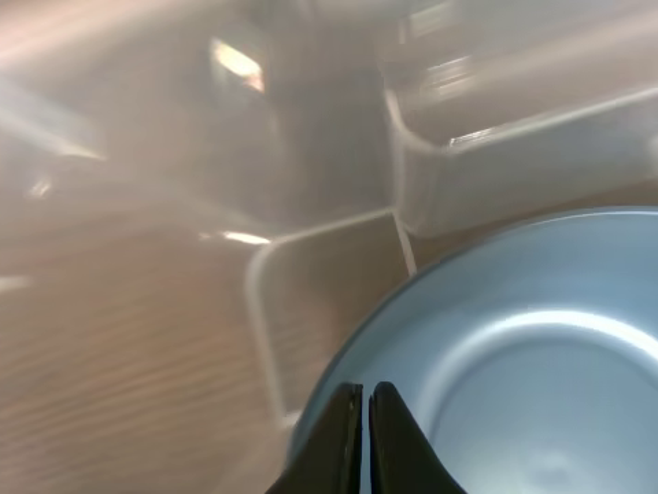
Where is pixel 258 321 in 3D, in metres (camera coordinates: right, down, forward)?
(-0.030, 0.032, 0.192)

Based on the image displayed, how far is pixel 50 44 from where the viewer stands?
0.231 m

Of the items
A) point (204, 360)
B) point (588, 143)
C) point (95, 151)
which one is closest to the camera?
point (588, 143)

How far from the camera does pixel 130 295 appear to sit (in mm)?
208

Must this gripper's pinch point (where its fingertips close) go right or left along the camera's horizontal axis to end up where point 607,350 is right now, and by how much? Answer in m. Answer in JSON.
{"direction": "right", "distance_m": 0.078}

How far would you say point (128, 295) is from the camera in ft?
0.683

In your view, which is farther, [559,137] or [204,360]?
[204,360]

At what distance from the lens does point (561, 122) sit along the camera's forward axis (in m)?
0.170

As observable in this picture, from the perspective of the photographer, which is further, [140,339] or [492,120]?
[140,339]

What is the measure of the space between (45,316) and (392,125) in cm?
18.4

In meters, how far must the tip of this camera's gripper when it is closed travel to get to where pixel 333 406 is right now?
0.016

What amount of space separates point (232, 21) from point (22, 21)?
0.116 metres

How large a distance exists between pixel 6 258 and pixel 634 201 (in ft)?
0.925

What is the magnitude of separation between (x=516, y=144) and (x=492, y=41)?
0.045 m

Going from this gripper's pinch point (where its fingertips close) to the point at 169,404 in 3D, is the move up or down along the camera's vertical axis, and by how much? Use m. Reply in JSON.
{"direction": "down", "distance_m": 0.035}

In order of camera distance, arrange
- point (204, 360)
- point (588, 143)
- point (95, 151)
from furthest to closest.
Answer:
point (95, 151)
point (204, 360)
point (588, 143)

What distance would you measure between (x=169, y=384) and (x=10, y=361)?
0.276ft

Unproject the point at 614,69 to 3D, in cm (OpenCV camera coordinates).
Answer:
(11.3, -7.0, 16.8)

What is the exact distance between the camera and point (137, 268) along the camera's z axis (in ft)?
0.684

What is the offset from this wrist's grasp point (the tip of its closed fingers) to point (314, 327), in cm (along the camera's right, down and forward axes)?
(-1.1, -0.1, 9.1)

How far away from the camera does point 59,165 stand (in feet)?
0.733

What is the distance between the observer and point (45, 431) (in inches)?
8.33

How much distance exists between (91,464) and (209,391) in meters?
0.066

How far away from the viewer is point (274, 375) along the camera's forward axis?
18.9 centimetres

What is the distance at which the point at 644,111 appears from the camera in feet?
0.534

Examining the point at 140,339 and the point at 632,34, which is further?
the point at 140,339

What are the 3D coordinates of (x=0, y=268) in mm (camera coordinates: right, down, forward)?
(-160, 10, 226)
